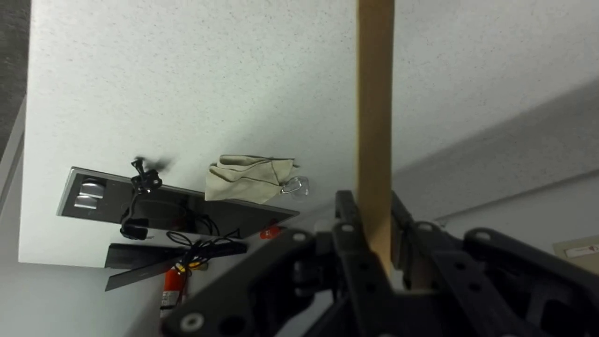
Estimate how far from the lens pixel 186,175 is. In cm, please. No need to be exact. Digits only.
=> 65
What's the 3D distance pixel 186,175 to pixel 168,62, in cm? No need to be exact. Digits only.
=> 30
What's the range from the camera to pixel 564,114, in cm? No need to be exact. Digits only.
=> 49
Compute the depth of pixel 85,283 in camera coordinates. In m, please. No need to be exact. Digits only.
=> 1.36
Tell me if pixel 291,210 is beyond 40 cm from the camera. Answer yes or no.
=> yes
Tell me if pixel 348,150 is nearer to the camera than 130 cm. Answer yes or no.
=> yes
